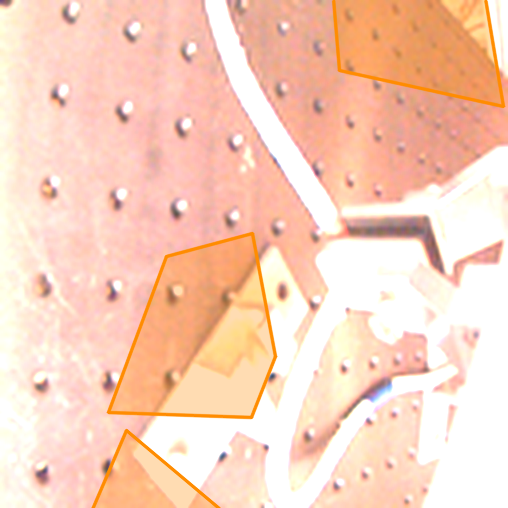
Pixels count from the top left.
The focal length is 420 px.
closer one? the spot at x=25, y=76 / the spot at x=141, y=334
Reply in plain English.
Of the spot at x=25, y=76 and the spot at x=141, y=334, the camera is closer to the spot at x=25, y=76.
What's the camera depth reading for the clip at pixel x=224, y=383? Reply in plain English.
The clip at pixel x=224, y=383 has a depth from the camera of 5.7 inches.
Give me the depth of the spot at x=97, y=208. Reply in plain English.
The spot at x=97, y=208 has a depth from the camera of 5.5 inches.
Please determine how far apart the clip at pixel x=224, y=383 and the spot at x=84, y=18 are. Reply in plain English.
Between the clip at pixel x=224, y=383 and the spot at x=84, y=18, the distance is 4.4 inches.
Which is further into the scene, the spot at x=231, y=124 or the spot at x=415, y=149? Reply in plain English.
Looking at the spot at x=231, y=124 and the spot at x=415, y=149, the one further back is the spot at x=415, y=149.
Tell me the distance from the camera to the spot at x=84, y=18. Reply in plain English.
The range from the camera to the spot at x=84, y=18 is 5.3 inches.
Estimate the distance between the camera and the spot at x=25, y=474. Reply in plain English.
The camera is separated from the spot at x=25, y=474 by 4.8 inches.
